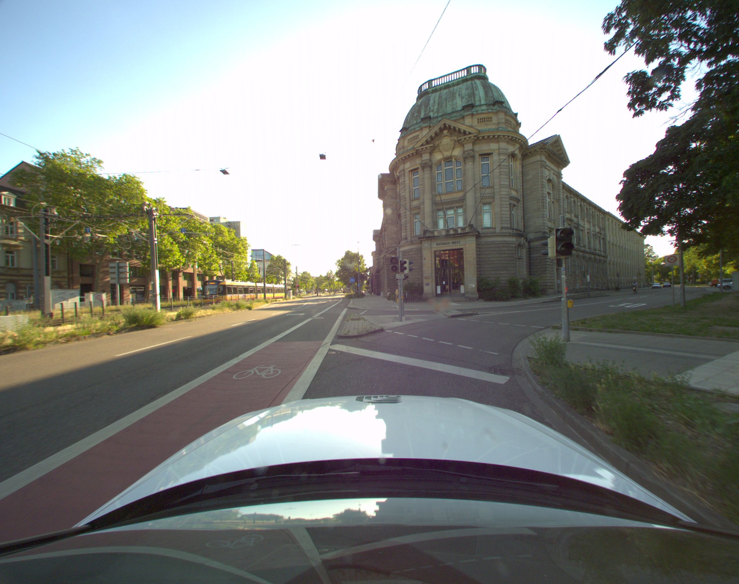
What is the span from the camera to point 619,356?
5753 millimetres

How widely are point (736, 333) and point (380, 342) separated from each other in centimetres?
901

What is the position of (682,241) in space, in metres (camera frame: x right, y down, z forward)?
(17.26, -2.73, 15.51)

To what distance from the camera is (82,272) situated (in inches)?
1806

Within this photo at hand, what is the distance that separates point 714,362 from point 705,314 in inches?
402

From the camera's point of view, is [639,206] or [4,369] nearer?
[4,369]

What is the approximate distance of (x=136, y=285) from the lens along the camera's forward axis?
5401 cm

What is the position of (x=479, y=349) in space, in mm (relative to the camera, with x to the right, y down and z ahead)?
(2673, 1498, 7080)

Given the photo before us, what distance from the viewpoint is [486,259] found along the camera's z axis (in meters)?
29.0

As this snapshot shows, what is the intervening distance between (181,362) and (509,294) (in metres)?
26.8

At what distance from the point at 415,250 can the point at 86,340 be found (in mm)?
27910

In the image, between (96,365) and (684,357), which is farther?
(96,365)

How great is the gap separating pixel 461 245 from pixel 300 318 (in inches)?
762

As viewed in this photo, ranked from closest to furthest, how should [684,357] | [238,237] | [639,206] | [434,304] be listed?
[684,357] → [639,206] → [434,304] → [238,237]

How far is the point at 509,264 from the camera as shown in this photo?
2898cm

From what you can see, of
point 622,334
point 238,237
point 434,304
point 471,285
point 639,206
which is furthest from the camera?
point 238,237

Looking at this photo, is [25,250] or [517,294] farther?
[25,250]

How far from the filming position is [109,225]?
34.6m

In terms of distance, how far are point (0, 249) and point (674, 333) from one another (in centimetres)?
6036

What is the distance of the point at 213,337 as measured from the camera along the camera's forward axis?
9621 mm

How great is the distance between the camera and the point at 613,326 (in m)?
9.24

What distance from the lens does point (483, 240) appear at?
95.8ft

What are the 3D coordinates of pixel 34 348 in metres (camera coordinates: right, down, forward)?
(-9.22, 1.55, 7.48)
